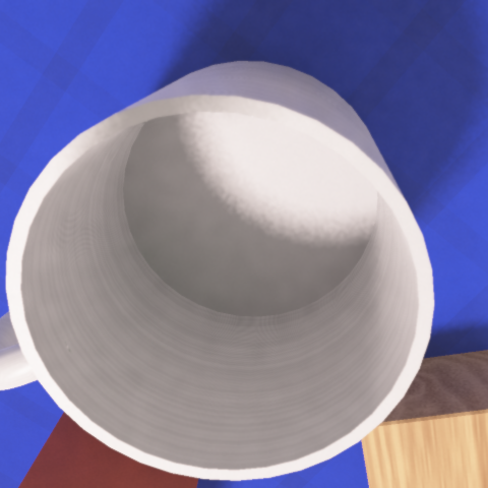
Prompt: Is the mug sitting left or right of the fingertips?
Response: Left

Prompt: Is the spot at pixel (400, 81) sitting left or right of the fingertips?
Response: Right

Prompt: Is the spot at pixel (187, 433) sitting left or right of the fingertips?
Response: Left

